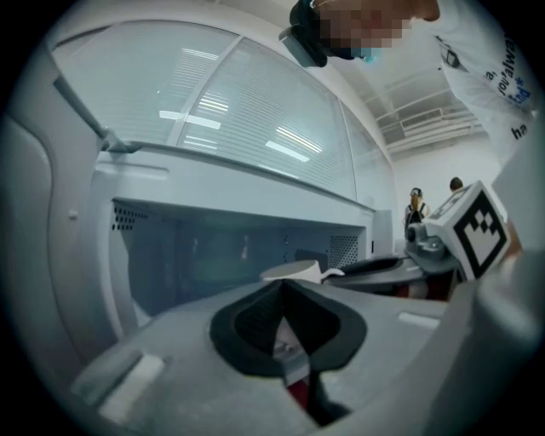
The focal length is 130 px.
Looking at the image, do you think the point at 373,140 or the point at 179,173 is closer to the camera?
the point at 179,173

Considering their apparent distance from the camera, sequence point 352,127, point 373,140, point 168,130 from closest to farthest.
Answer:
point 168,130, point 352,127, point 373,140

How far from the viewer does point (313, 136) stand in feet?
2.36

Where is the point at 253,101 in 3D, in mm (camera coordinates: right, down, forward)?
(-102, -573, 503)

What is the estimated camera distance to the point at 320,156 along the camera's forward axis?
729 mm

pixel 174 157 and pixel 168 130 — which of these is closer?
pixel 174 157

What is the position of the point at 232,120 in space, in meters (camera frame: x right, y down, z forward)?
(-0.172, -0.400, 0.441)

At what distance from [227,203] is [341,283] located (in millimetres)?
129

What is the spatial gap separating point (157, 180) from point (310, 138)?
0.84 metres

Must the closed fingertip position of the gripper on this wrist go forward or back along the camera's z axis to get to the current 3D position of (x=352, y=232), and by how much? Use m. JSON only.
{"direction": "forward", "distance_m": 0.127}

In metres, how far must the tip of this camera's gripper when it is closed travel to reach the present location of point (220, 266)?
0.31

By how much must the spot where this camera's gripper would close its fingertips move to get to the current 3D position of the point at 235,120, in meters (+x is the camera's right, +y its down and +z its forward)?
(-0.168, -0.458, 0.339)

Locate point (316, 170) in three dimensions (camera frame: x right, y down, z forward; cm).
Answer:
(24.1, -26.7, 68.7)

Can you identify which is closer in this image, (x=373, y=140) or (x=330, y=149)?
(x=330, y=149)

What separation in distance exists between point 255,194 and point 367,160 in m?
1.77

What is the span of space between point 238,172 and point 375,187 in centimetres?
176.9

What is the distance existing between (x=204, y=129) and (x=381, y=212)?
589 millimetres

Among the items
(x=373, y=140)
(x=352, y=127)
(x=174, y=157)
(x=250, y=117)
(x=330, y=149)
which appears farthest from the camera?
(x=373, y=140)

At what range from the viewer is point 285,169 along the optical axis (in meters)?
0.56

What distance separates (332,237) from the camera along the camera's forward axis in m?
0.28

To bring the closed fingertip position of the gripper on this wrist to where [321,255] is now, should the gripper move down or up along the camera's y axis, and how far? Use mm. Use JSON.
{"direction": "down", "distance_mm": 40}

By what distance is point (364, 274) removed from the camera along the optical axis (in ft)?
0.36

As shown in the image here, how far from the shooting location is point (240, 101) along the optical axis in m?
0.47

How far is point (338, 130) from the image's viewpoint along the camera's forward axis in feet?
3.06

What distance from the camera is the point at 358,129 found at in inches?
51.05

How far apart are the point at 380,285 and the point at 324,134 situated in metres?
1.00

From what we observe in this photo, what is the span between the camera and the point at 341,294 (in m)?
0.07
